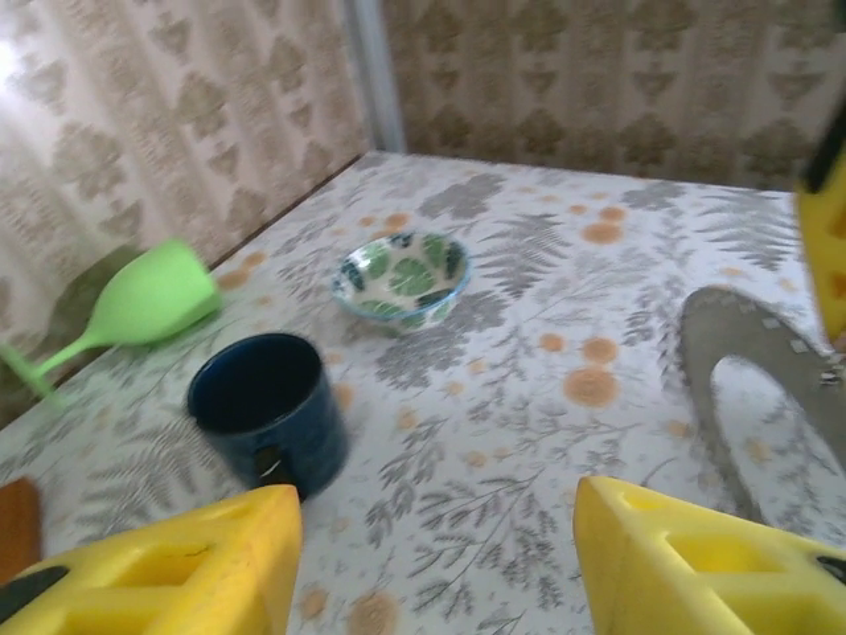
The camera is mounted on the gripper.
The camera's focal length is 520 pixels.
**Which vertical edge of the picture, right or left, is nearest to the glossy blue mug at x=262, y=404?**
Left.

**Does the glossy blue mug at x=262, y=404 lie within pixel columns 0 to width / 2?**
Yes.

